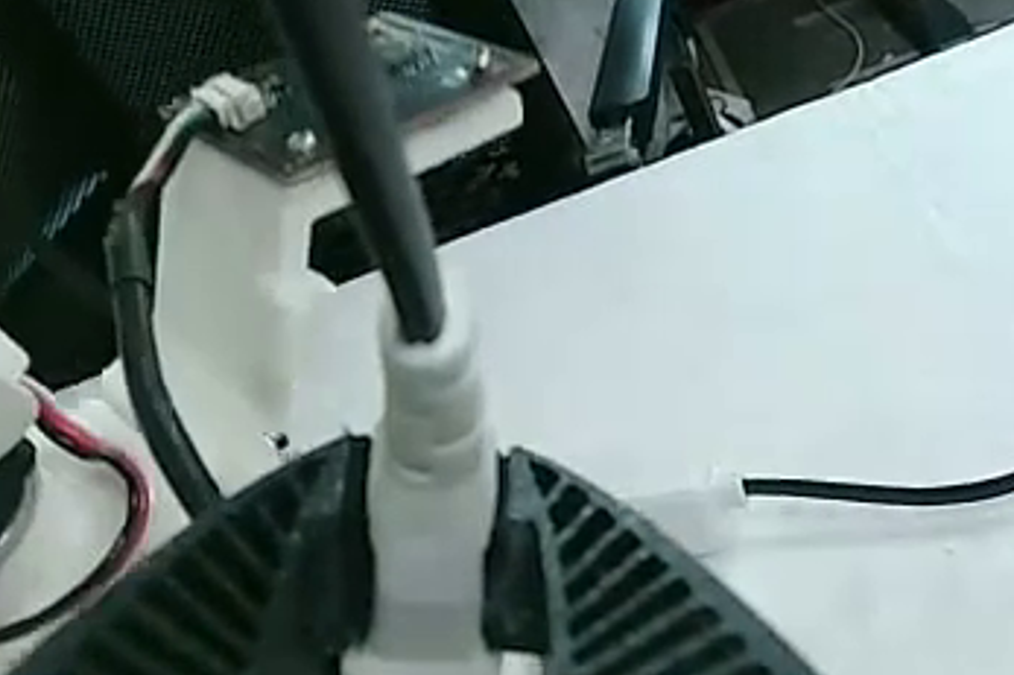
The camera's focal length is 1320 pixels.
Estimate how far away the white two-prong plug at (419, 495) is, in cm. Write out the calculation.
Actual size ≈ 1.2 cm
Opposite edges: (366, 495), (495, 495)
Apparent size = 495 − 366 = 129 px
Distance = focal length × actual size ÷ apparent size = 1320 × 1.2 ÷ 129 = 12.3 cm
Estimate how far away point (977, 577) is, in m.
0.299
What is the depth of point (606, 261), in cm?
45.8
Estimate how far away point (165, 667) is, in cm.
9.7
